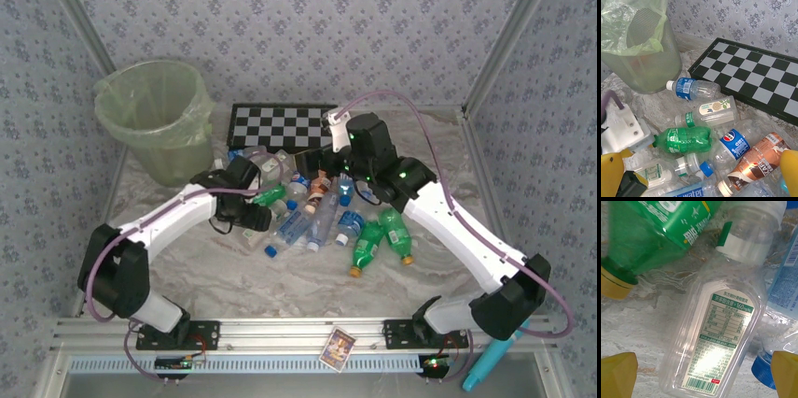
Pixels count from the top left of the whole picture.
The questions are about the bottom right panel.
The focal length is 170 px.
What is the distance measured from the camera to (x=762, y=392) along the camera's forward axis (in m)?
0.20

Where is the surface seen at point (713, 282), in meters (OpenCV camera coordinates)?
(0.009, -0.011, 0.110)

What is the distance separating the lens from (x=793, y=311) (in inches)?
5.00

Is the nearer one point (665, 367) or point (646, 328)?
point (665, 367)

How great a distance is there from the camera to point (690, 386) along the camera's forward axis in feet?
0.40

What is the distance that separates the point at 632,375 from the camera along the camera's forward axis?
8.8 centimetres

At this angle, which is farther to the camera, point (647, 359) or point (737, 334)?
point (647, 359)

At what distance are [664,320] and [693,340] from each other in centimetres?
6.4

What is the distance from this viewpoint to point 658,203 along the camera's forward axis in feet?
0.31

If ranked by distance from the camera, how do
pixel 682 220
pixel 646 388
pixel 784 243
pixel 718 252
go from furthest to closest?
pixel 646 388
pixel 784 243
pixel 718 252
pixel 682 220

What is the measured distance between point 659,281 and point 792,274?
11.8 cm

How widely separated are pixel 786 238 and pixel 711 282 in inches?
4.13

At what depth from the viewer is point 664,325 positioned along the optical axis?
0.17m

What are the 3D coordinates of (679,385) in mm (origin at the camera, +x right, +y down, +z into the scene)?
(-15, 61, 121)

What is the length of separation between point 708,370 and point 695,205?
0.11 meters

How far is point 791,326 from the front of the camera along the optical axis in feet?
0.47

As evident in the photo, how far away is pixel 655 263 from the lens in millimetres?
125
